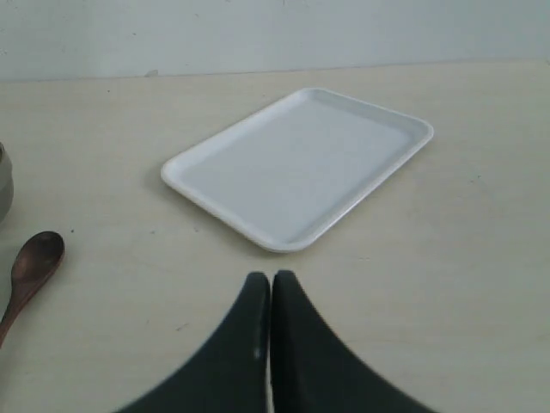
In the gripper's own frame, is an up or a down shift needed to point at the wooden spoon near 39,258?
down

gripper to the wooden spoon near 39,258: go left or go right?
left

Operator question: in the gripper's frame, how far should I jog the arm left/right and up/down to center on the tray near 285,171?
1.7 centimetres to the right, 6.5 centimetres down

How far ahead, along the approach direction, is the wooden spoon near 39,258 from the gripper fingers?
20.6 centimetres

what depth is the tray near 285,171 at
43.7 centimetres

